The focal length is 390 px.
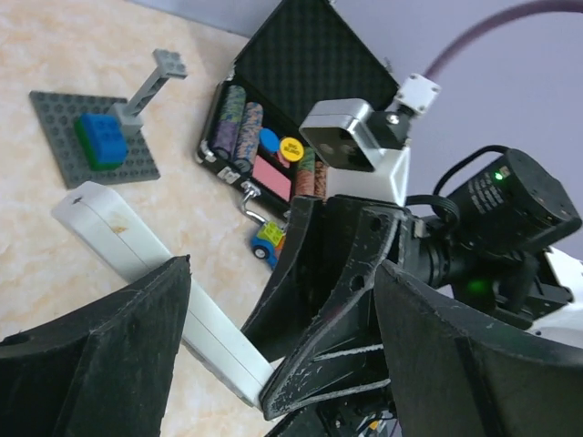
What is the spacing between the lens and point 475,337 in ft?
0.259

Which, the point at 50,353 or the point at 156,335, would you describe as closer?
the point at 50,353

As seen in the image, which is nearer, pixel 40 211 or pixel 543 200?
pixel 543 200

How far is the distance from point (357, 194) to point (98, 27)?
0.546 metres

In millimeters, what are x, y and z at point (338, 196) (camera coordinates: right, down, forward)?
(30, -14, 253)

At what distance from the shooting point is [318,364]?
0.205 meters

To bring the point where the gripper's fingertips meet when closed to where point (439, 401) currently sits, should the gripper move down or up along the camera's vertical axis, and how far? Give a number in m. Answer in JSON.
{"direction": "down", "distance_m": 0.022}

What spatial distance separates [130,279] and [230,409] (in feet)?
1.315

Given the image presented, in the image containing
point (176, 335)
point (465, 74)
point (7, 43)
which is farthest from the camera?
point (465, 74)

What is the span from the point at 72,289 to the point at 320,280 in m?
0.285

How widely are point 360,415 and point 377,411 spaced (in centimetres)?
2.9

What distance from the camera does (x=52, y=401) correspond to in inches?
2.37

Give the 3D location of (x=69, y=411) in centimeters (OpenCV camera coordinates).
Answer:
(-3.8, 3.3, 6.5)

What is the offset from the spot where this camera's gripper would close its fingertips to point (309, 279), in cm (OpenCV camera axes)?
(1.6, 2.0, 10.5)

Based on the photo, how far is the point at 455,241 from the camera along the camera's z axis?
0.911ft

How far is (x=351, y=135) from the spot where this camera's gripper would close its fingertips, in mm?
101

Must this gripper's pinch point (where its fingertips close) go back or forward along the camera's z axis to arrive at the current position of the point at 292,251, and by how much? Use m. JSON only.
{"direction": "forward", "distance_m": 0.098}

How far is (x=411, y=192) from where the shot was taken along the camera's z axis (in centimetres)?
85.1

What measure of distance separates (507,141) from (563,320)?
49.1 centimetres

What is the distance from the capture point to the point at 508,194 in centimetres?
24.2

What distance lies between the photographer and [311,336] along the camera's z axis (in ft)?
0.665

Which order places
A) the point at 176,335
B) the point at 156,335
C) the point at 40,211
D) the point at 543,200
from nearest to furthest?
1. the point at 156,335
2. the point at 176,335
3. the point at 543,200
4. the point at 40,211

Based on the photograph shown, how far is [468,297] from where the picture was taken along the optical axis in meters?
0.307

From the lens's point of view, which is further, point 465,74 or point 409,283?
point 465,74

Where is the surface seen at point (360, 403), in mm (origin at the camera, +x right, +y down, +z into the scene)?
(104, 282, 599)

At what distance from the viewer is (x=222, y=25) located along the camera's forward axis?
849mm

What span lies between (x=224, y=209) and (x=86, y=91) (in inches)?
9.96
